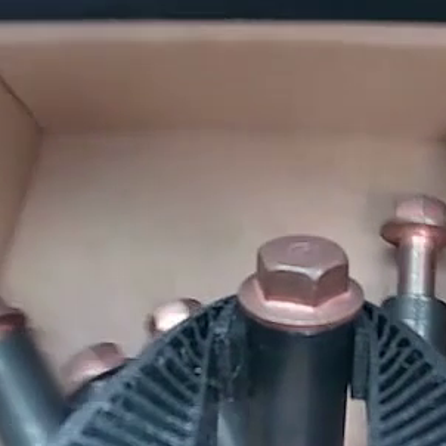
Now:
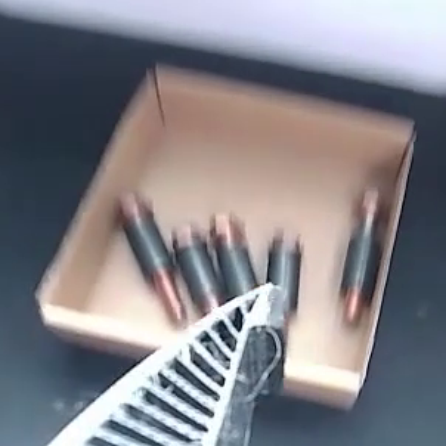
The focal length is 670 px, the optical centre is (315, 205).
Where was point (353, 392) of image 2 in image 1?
out of view
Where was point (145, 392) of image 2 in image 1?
on the gripper
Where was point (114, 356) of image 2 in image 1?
out of view
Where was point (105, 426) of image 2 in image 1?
on the gripper
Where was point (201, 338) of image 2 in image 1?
on the gripper
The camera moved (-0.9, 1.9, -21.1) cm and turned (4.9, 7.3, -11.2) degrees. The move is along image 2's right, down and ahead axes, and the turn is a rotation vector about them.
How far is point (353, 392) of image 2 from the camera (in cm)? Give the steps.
Same point in image 1: out of view, so can't triangulate
Depth by eye ≈ 32.5 cm
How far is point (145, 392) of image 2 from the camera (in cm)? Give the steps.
Same point in image 1: it moves with the camera, so can't triangulate
Depth by eye ≈ 9.7 cm
